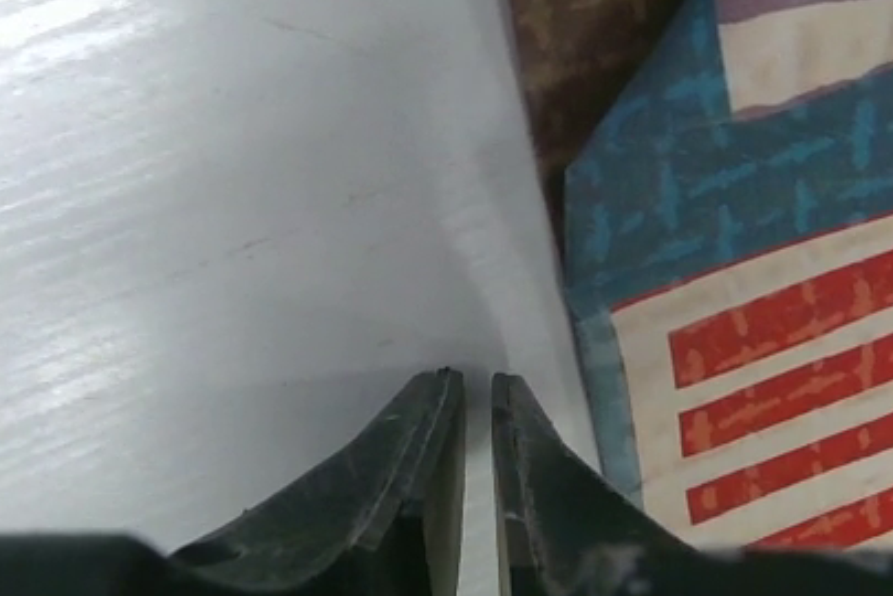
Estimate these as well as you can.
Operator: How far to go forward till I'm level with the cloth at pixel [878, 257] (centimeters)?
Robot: about 2.2 cm
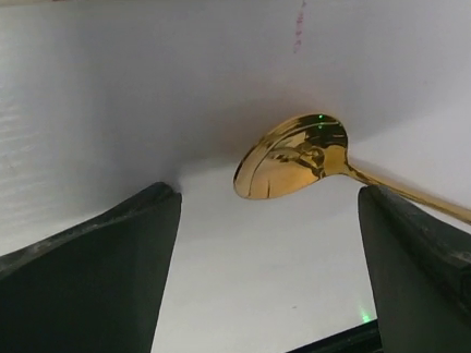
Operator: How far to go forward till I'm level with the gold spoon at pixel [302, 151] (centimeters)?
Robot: about 1.5 cm
